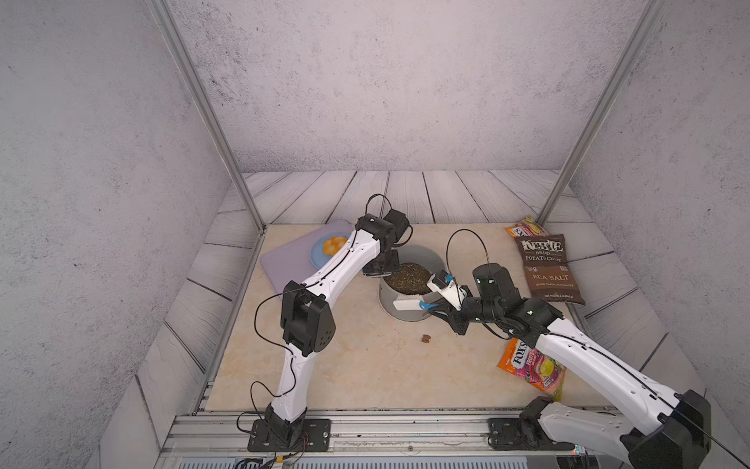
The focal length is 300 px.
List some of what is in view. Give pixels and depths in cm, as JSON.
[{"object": "orange Fox's candy bag", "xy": [527, 228], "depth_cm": 117.5}, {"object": "brown Kettle chips bag", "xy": [550, 280], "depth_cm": 103.0}]
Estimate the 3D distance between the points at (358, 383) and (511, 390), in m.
0.43
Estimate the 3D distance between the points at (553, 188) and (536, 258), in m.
0.28
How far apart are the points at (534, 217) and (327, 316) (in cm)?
104.9
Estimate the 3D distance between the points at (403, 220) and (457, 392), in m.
0.50
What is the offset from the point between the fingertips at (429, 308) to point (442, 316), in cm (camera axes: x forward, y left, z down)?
-3.0, -2.9, 1.3
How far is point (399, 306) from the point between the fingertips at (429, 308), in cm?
10.0
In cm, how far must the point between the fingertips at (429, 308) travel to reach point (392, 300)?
11.4
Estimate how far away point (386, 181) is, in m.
1.11
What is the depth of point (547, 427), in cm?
61.7
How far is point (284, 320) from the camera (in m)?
0.57
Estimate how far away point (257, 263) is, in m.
1.11
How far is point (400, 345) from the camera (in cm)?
90.8
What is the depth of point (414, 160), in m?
1.05
